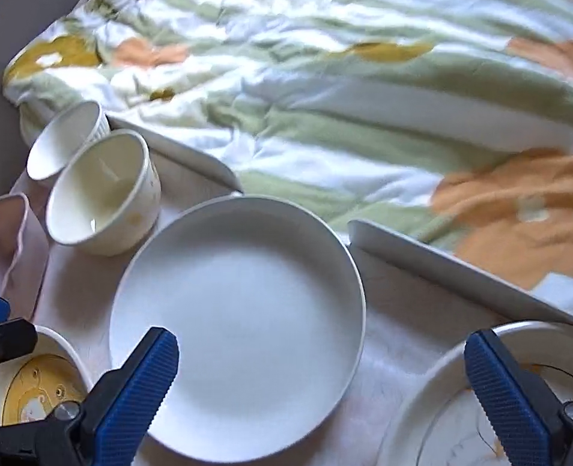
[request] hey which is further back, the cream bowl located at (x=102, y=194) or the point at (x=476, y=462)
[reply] The cream bowl located at (x=102, y=194) is the farther one.
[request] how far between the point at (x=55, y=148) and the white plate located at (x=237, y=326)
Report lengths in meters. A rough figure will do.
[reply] My estimate is 0.32 meters.
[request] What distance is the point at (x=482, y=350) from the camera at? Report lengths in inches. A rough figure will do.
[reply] Looks like 4 inches.
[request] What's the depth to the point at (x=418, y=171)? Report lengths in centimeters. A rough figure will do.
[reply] The point at (x=418, y=171) sits about 46 centimeters away.
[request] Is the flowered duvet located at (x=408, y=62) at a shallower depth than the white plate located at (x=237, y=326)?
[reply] nope
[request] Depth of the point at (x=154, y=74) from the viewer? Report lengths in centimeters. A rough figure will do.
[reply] The point at (x=154, y=74) sits about 68 centimeters away.
